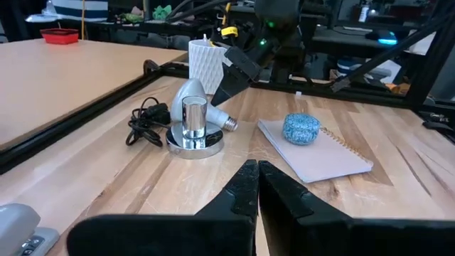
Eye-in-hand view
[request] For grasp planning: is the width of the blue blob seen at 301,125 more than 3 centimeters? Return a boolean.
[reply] true
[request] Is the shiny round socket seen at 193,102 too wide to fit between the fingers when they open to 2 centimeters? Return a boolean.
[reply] true
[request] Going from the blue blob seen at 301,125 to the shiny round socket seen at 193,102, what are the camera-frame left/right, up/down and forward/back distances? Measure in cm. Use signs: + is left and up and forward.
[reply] [17.5, 3.4, -3.1]
